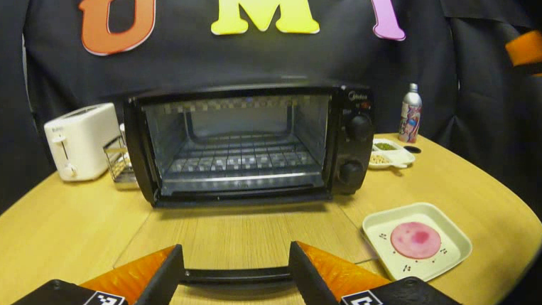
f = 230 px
The z-distance from the camera to the white toaster at (81, 141) is 13 inches.
The z-distance from the camera to the black electric oven at (248, 141) is 18 inches.
The z-distance from the camera to the spot at (128, 55) is 20 inches.
